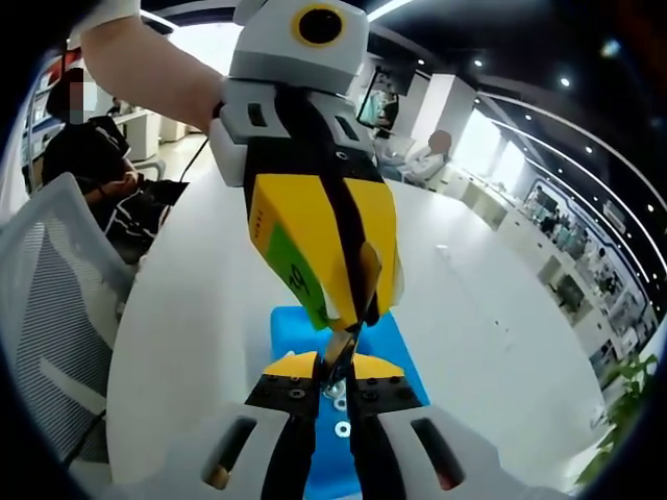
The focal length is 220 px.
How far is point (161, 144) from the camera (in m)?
2.583
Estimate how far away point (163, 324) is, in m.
0.175
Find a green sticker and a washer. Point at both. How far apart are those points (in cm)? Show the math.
Green sticker: at (286, 259), depth ≈ 6.4 cm
Washer: at (344, 427), depth ≈ 15.3 cm
Offset in the image plane ≈ 15.3 cm
Depth offset = 15.3 − 6.4 = 8.9 cm
Straight-line distance = √(offset in the image plane² + depth offset²) = √(15.3² + 8.9²) = 17.7 cm
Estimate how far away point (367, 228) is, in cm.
6.6
